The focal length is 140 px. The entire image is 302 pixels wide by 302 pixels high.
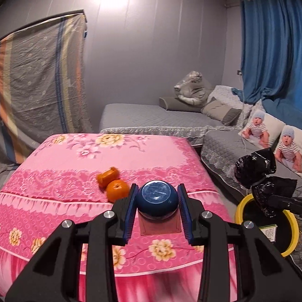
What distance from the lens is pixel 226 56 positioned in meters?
1.879

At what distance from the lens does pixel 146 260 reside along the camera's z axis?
203 mm

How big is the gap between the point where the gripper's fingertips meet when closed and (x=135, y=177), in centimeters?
29.5

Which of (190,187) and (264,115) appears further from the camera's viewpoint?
(264,115)

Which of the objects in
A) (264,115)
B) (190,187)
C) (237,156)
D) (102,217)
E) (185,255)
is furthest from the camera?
(264,115)

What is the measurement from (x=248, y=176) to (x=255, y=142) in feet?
3.990

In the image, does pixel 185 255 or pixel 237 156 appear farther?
pixel 237 156

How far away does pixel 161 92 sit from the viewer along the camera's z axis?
6.487 feet

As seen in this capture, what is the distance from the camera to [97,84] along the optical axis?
1667mm

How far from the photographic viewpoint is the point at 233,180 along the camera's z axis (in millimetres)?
939

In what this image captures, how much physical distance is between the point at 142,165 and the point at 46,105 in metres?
1.340

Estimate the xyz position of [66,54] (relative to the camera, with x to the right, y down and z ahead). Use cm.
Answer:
(-83.3, -92.8, 96.7)

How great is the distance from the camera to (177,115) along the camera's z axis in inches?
63.67

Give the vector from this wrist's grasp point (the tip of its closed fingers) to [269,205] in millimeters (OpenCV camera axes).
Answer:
(172, 49, 19)

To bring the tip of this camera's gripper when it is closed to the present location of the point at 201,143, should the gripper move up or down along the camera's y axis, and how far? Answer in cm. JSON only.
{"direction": "up", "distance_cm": 10.5}

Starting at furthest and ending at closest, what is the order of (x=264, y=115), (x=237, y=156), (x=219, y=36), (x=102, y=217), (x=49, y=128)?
(x=219, y=36) > (x=49, y=128) > (x=264, y=115) > (x=237, y=156) > (x=102, y=217)

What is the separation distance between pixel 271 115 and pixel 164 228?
62.06 inches

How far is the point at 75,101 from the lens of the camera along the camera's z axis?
124.6 cm

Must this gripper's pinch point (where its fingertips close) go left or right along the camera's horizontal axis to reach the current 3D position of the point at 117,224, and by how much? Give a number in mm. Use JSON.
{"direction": "left", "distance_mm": 26}

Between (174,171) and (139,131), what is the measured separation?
732 mm

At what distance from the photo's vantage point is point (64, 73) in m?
1.058

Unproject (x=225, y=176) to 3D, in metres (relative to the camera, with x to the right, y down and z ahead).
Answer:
(0.589, 0.199, 1.012)

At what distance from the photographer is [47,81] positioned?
1.018m

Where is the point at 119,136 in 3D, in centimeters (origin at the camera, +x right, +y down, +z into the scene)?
(-14.3, -6.7, 65.1)

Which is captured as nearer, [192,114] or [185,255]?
[185,255]

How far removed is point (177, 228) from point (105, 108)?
5.720ft

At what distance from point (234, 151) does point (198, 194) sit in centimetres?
79.6
